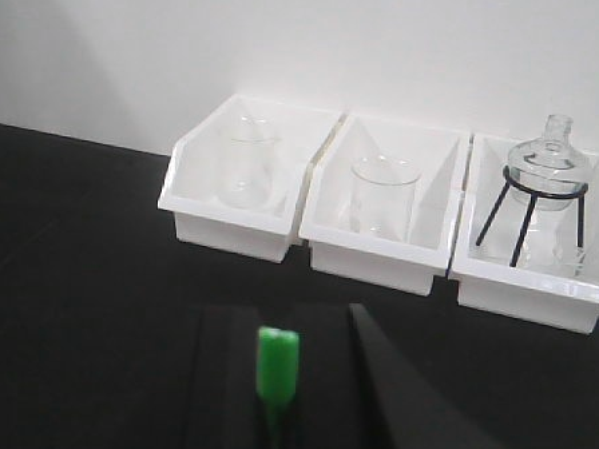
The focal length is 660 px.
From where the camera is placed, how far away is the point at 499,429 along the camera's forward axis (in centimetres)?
56.0

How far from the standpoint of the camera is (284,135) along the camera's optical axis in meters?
0.863

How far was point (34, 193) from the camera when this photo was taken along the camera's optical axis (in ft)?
2.729

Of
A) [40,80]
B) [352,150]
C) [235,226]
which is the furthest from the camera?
[40,80]

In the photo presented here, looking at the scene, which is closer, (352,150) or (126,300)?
(126,300)

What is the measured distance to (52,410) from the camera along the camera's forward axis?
0.537 meters

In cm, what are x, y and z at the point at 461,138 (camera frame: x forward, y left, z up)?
(80.1, -19.6, 10.5)

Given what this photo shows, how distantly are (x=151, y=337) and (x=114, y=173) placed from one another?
1.139 ft

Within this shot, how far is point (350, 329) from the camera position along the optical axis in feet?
0.352

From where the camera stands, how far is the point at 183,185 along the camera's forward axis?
28.94 inches

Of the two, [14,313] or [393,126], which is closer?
[14,313]

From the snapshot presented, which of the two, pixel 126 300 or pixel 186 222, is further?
pixel 186 222

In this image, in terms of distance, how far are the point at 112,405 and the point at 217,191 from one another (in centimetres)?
31.9

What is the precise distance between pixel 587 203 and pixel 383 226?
8.52 inches

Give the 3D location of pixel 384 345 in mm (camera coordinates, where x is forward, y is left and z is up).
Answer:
(101, -13, -18)

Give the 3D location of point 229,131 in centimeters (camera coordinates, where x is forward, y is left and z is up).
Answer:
(82.4, 8.9, 11.7)

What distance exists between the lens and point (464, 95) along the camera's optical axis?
2.636 feet

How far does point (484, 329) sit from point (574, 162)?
0.186 meters

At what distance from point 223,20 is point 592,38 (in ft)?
1.435

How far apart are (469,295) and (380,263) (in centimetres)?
9.5

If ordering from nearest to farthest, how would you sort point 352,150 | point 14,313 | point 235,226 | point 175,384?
point 175,384, point 14,313, point 235,226, point 352,150

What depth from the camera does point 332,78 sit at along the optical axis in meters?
0.836

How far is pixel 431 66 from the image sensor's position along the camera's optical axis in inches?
31.35
